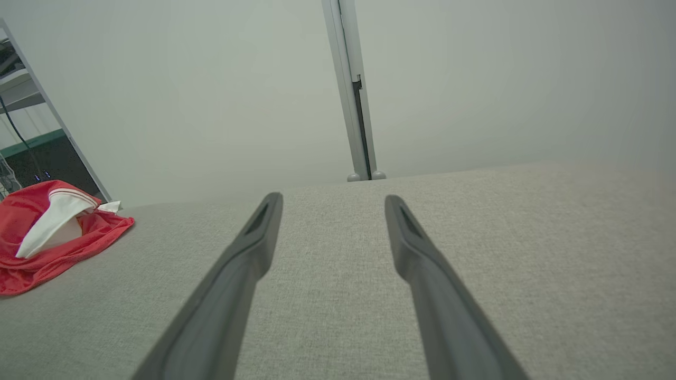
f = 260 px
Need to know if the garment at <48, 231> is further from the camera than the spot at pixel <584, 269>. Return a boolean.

true

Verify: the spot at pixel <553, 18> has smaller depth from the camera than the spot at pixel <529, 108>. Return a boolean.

true

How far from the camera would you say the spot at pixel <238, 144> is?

75 cm

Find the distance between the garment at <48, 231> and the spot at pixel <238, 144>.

46 cm

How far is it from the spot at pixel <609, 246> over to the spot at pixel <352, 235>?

24 cm

